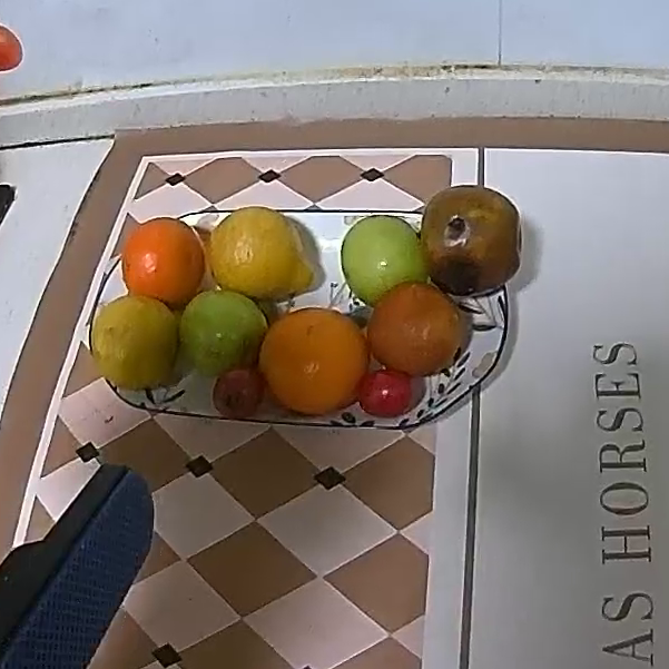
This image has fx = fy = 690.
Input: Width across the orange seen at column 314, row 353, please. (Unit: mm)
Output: 62 millimeters
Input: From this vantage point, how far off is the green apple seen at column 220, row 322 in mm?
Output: 396 millimeters
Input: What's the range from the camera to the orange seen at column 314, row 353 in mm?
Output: 378 millimeters
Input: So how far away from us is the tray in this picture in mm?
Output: 403 millimeters
